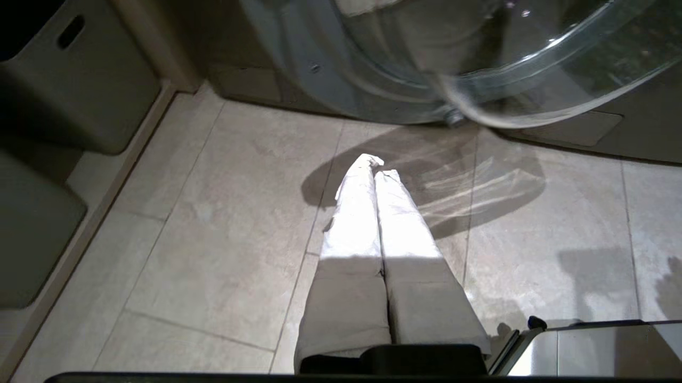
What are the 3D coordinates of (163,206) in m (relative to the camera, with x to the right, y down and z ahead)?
(-0.422, 0.026, 0.826)

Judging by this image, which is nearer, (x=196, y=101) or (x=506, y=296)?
(x=506, y=296)

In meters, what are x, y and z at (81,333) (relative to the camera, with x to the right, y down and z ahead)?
(-0.532, 0.284, 0.708)

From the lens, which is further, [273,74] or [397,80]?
[273,74]

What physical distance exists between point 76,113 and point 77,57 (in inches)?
4.22

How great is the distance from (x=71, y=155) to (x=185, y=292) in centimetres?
46.2

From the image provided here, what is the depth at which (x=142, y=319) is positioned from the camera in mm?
712

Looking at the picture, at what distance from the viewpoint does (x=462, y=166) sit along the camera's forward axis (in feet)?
2.73

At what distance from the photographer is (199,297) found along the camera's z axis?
28.59 inches

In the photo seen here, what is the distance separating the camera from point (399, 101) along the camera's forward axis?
44.0cm

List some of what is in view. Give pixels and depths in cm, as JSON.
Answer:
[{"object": "grey bin", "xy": [80, 80], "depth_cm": 68.0}, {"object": "floor tiles", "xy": [224, 223], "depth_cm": 79.9}]

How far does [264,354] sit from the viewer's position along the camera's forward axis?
0.67 metres

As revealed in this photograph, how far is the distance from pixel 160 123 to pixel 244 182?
31.9 cm

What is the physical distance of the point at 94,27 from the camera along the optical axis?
690 millimetres

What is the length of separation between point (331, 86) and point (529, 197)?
1.999 feet

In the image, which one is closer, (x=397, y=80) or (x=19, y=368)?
(x=397, y=80)

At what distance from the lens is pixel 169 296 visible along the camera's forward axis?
2.393 ft

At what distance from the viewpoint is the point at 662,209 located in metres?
0.76
